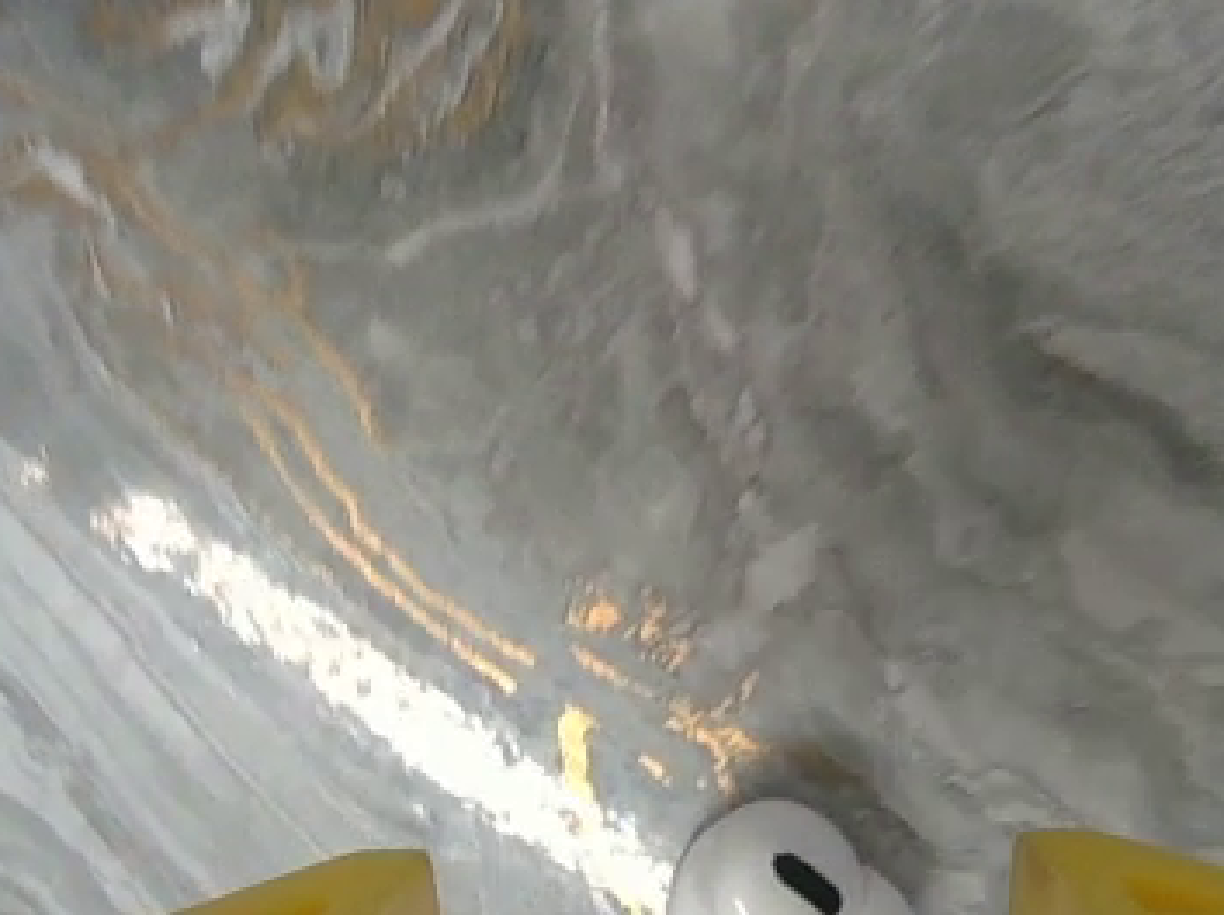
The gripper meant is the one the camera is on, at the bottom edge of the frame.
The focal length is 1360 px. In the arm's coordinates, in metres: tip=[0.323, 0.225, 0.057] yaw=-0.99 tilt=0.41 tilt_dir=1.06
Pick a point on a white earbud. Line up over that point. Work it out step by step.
White earbud: pixel (778, 892)
Spot straight below the gripper: (802, 718)
Gap right in the image ≈ -0.001 m
Gap up in the image ≈ -0.012 m
Image right, in the arm's axes = (cos(yaw), sin(yaw)) = (cos(-0.99), sin(-0.99)) = (0.549, -0.836)
Image up, in the arm's axes = (-sin(yaw), cos(yaw)) = (0.836, 0.549)
Move = gap right × image right + gap up × image up = -0.001 × (0.549, -0.836) + (-0.012) × (0.836, 0.549) = (-0.011, -0.006) m
Target = tip + move = (0.323, 0.225) + (-0.011, -0.006) = (0.312, 0.219) m
Length of the move = √((-0.011)² + (-0.006)²) = 0.013 m
Lined up already (within 0.02 m)? 0.013 < 0.02, so yes
